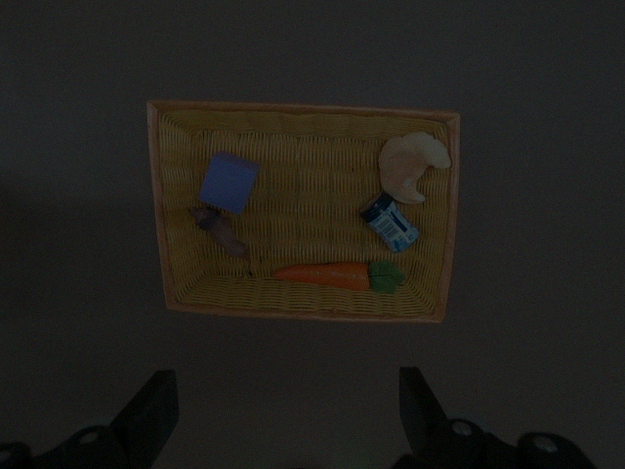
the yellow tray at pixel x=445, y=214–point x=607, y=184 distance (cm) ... 25.3
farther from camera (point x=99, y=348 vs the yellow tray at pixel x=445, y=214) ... point x=99, y=348
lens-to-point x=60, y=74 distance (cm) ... 52.4
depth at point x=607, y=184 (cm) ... 53.7
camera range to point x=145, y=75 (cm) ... 52.2
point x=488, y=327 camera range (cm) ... 59.0
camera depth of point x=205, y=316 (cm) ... 59.5
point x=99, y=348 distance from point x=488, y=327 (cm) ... 62.6
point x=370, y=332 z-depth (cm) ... 59.6
